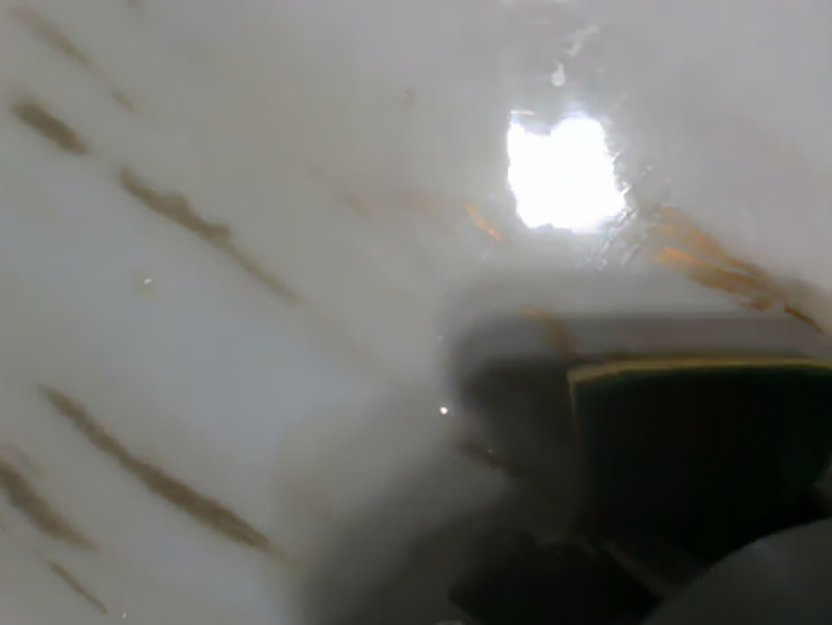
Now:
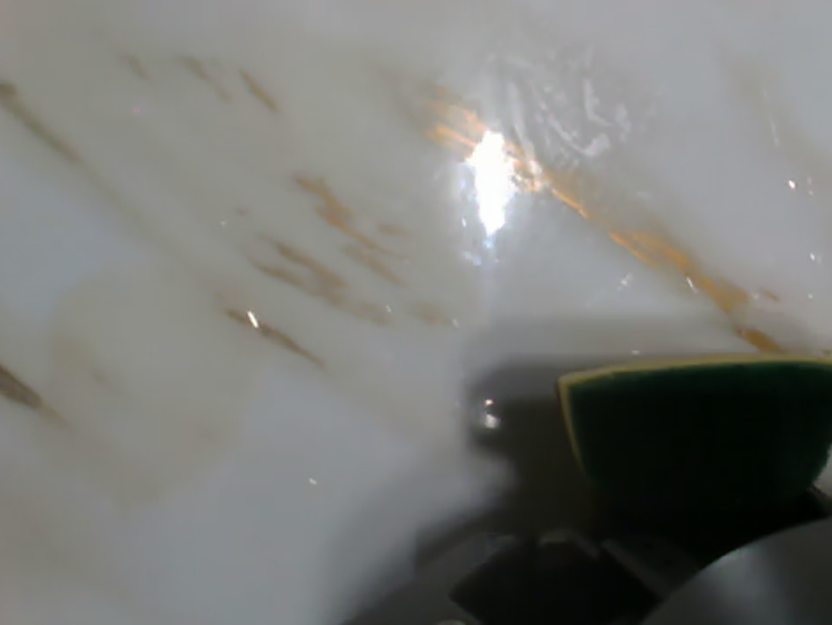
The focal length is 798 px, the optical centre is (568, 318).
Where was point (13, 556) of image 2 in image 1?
out of view
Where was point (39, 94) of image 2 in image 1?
[254, 230]
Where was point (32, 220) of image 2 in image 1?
[252, 361]
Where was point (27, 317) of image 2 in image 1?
[250, 461]
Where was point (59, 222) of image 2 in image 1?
[280, 361]
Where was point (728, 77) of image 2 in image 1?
out of view
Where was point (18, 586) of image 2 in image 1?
out of view
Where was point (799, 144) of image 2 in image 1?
out of view
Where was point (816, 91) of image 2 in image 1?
out of view
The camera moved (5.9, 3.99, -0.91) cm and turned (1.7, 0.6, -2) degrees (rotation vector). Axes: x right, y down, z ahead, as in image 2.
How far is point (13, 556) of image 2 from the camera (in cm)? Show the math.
In image 1: out of view, so can't triangulate
Depth ≈ 21.6 cm
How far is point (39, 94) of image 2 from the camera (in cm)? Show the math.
In image 1: (254, 230)
Lens distortion: small
Without the rotation = (254, 230) rotated by (-1.7, -0.6, 2) degrees = (248, 243)
Shift in x = 248 - 39 = 209 px
Pixels from centre = 248 - 568 = -320 px
Depth = (focal length * move right - pixels from centre * move ahead) / shift = (798 * 5.9 - (-320) * (-0.91)) / 209 = (4708.2 - 291.2) / 209 = 4417 / 209 = 21.1 cm
